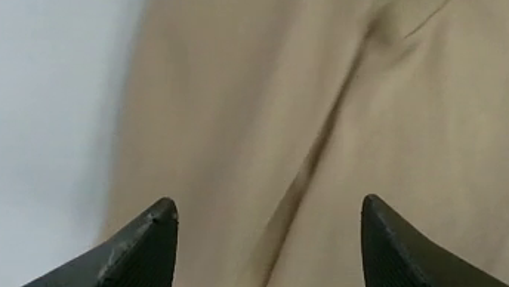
The tan cloth seen at (381, 76) closer than 10 inches to the fingertips? (Y/N) Y.
